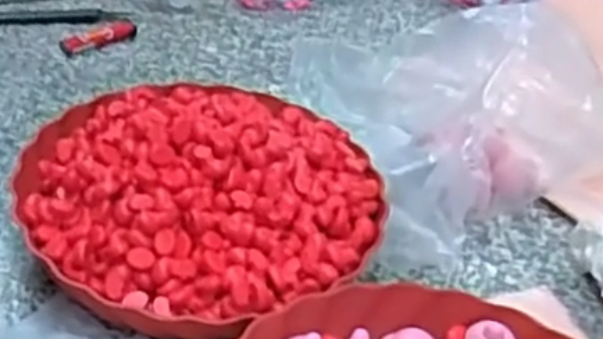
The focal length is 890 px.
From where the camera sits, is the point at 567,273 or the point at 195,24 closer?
the point at 567,273

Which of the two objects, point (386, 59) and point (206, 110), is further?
point (386, 59)

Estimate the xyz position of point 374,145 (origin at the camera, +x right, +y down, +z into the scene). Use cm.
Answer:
(5.5, -1.9, 70.1)

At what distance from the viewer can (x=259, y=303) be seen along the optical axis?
0.498m

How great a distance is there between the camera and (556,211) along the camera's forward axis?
0.682 m

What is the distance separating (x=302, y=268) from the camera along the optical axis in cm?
53.4

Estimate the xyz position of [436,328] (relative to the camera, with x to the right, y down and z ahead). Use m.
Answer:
(0.078, 0.093, 0.529)

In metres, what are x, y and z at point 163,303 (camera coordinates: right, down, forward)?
(-0.080, 0.077, 0.505)

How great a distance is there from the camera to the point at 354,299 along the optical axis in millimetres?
525

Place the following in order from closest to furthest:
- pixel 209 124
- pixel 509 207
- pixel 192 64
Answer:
pixel 209 124 < pixel 509 207 < pixel 192 64

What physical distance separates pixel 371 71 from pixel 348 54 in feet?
0.091

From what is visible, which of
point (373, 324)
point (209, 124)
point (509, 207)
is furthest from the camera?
point (509, 207)

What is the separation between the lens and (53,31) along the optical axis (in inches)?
32.41

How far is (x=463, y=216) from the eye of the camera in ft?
2.042

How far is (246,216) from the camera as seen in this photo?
54.9 cm

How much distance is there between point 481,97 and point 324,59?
143mm

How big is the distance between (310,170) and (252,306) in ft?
0.416

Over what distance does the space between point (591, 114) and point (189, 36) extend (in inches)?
14.76

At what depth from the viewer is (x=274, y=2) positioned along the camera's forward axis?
909mm

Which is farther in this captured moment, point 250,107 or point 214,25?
point 214,25

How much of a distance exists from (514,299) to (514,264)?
0.042 m

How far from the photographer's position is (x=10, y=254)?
579 mm

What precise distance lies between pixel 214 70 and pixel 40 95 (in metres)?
0.160
